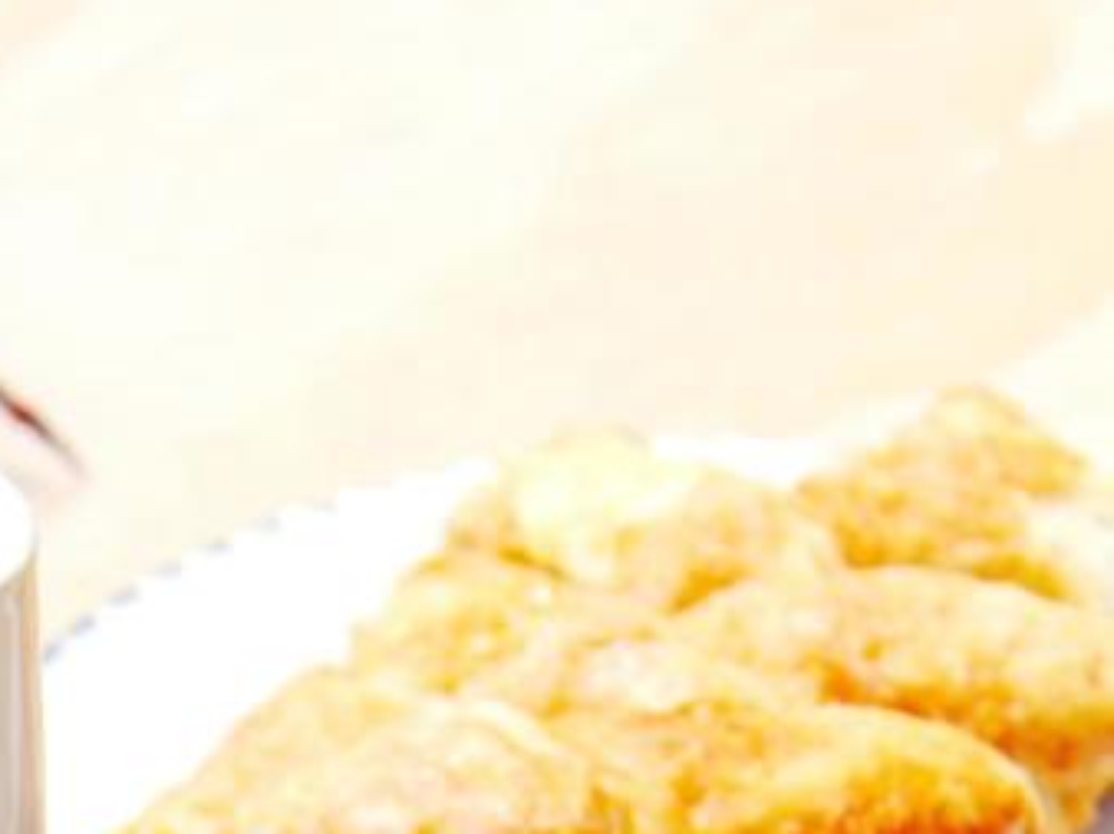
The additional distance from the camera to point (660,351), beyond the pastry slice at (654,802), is 148 millimeters.
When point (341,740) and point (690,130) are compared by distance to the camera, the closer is point (341,740).
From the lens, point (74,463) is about 795 millimeters away.
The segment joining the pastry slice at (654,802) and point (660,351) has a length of 164 millimeters.
